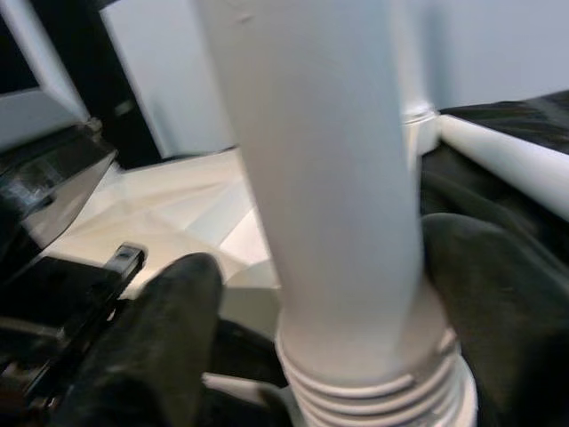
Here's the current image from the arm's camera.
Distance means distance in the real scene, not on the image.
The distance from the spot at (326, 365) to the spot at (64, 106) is 93mm.
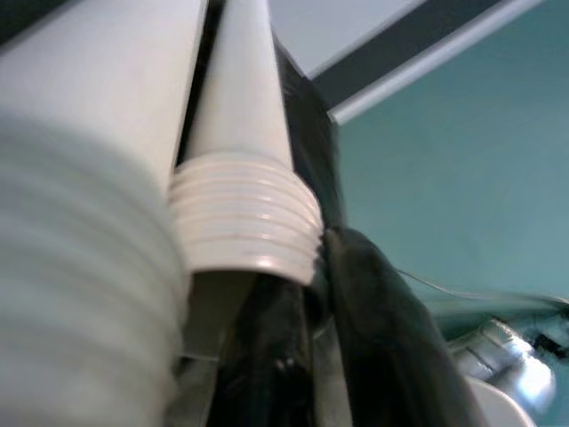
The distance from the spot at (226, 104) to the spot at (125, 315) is 56mm.
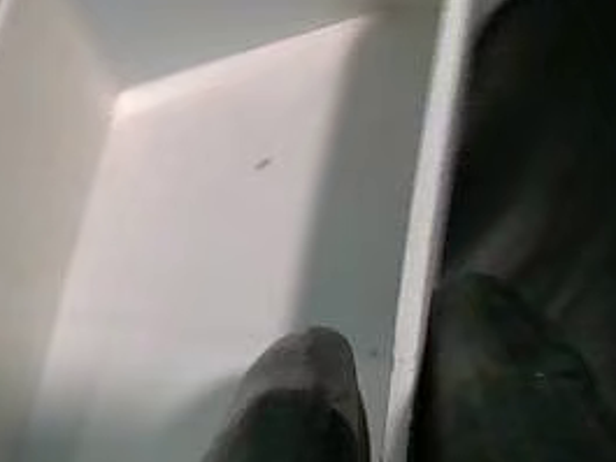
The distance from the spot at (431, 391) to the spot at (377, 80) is 67mm.
